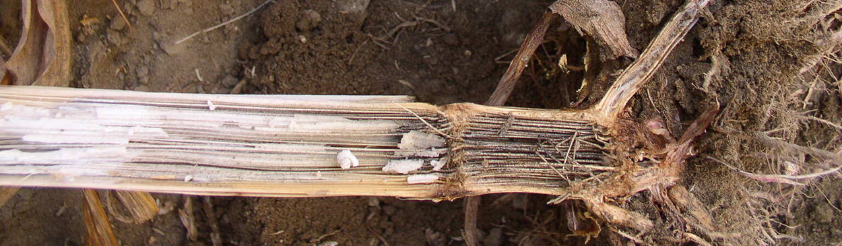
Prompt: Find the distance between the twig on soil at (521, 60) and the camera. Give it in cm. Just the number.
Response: 16.2

